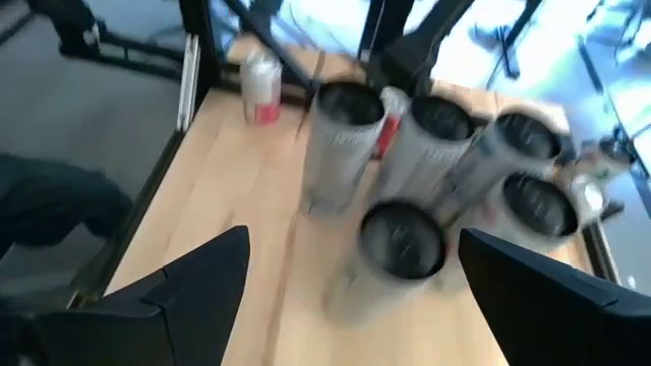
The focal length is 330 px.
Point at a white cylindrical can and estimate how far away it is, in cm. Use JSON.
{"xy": [437, 127], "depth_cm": 24.5}
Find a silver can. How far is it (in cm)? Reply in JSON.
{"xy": [394, 262], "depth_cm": 21.6}
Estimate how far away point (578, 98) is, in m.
2.23
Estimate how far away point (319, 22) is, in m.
2.10
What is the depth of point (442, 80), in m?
0.76
